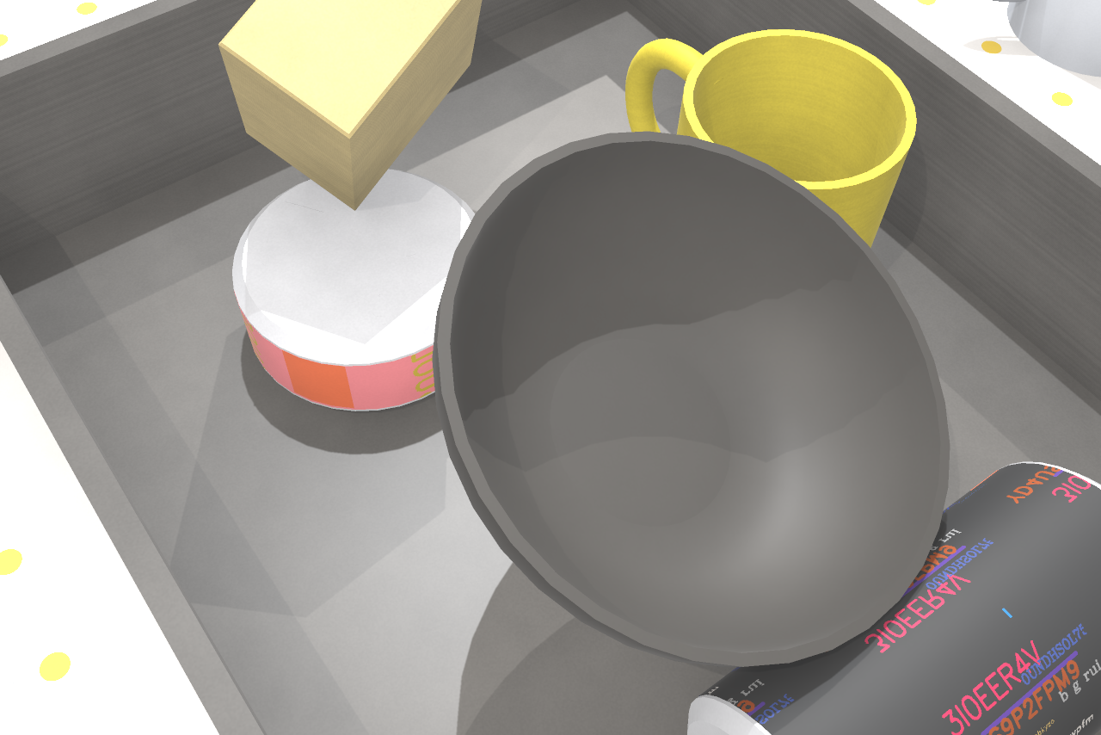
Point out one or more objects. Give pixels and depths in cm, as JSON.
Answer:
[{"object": "can", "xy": [349, 289], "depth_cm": 36.1}]

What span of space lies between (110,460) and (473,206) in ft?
0.524

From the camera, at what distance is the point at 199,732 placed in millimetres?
317

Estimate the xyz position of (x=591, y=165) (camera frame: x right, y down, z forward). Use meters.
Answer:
(0.011, -0.054, 0.298)

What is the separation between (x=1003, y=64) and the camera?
48.8 centimetres

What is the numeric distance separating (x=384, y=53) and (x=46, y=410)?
0.133 m

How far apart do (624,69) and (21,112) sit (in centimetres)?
23.5

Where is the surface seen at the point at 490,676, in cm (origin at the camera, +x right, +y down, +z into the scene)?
(-1.7, 9.0, 32.5)

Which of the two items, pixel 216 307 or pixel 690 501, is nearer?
pixel 690 501

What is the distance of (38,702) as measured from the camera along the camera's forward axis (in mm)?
1005

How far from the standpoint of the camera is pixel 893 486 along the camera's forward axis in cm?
30.1

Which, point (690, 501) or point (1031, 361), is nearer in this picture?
point (690, 501)

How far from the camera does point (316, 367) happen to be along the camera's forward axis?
0.353m

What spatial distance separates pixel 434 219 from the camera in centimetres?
37.9

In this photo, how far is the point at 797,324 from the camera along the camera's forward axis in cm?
32.7

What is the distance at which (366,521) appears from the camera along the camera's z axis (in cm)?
35.2

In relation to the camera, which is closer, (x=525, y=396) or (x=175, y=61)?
(x=525, y=396)

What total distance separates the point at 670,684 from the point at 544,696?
0.121 feet
